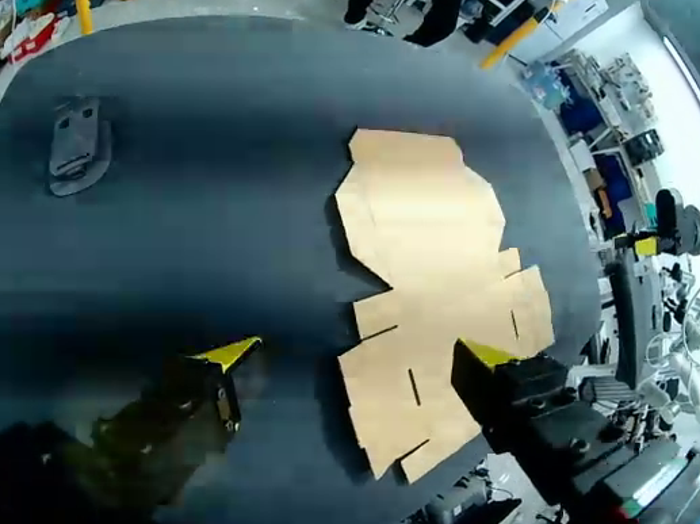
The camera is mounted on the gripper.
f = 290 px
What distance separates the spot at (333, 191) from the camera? roughly 27.7 centimetres
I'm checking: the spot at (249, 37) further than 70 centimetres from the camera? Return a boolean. false
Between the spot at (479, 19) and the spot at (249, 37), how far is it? roughly 336.9 centimetres
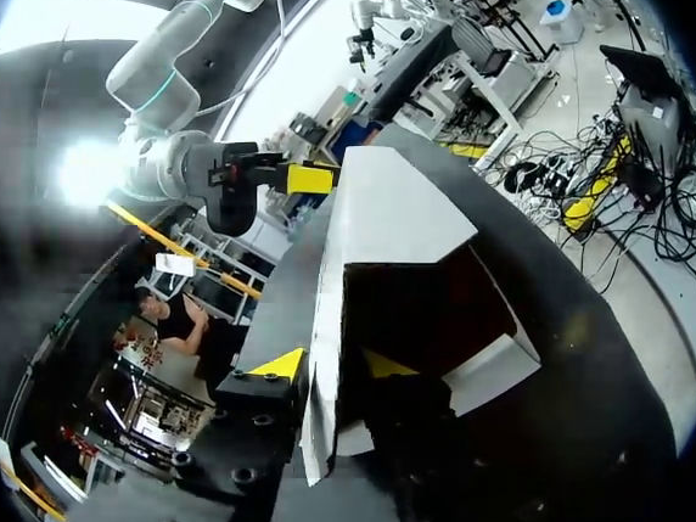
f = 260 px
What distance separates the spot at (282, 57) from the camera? roughly 344.9 centimetres
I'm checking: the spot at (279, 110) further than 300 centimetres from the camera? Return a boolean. true
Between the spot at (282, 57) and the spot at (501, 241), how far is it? roughly 507.4 centimetres
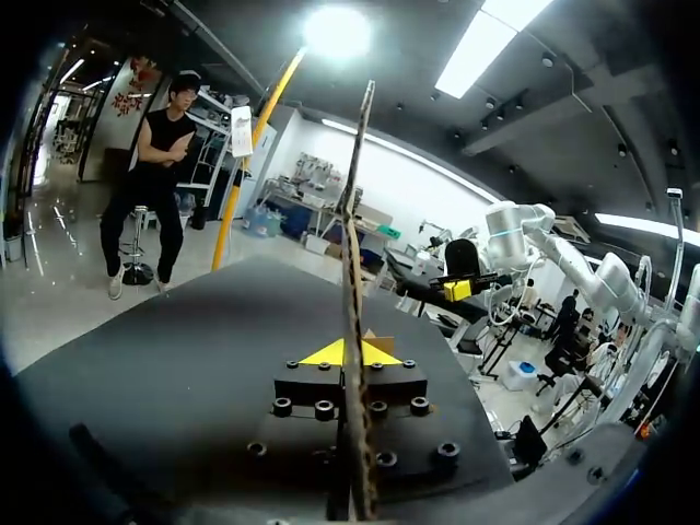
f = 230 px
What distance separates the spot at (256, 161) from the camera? roughly 374.6 centimetres
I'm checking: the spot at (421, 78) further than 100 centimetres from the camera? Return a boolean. true
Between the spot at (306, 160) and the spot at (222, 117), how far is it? roughly 235.9 centimetres
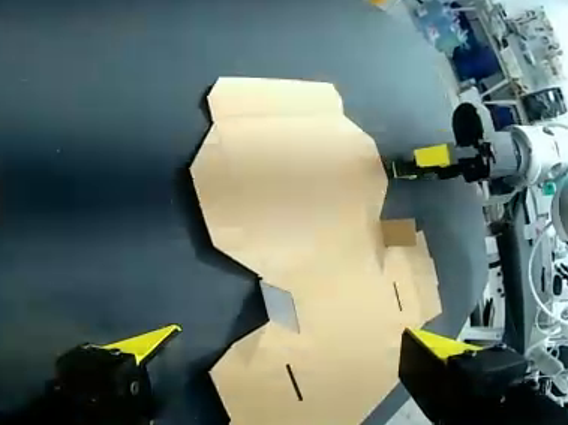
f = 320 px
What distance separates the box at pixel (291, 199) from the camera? roughly 29.4 centimetres
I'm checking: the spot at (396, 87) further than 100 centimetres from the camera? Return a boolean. false
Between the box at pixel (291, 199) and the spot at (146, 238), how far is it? roughly 13.9 centimetres
